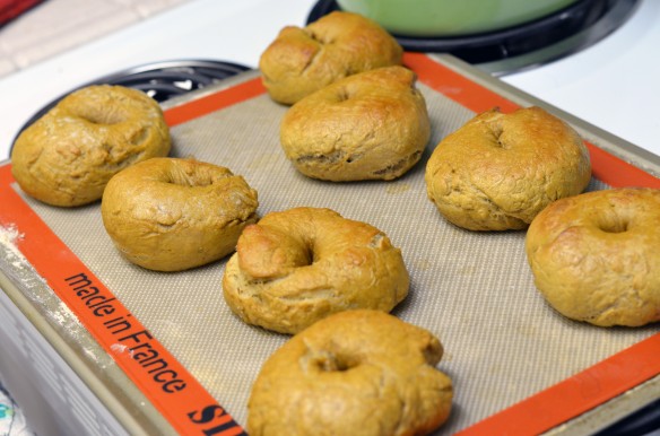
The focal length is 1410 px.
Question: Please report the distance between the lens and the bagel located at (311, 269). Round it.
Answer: ~75 cm

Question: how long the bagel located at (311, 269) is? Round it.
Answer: ~10 cm

